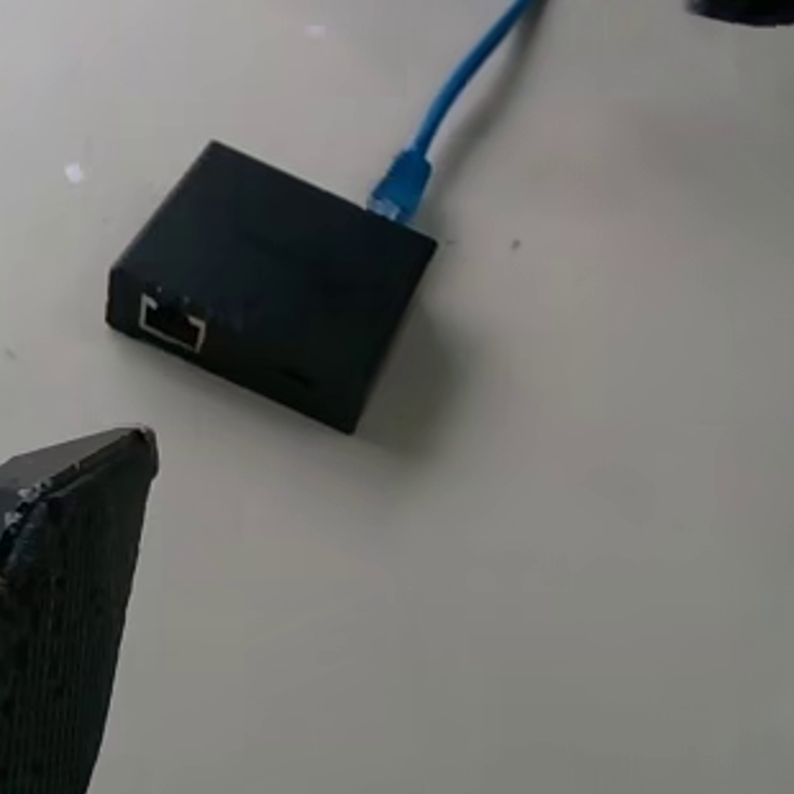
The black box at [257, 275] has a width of 5 centimetres.
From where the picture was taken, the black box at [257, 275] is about 20 centimetres away.
